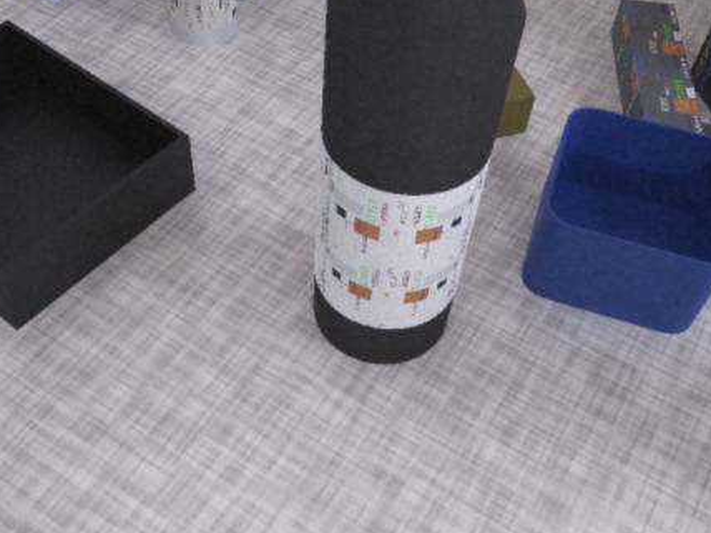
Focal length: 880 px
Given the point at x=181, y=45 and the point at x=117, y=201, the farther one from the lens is the point at x=181, y=45.
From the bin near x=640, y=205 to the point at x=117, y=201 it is 37 centimetres.
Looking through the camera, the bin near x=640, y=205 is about 64 centimetres away.
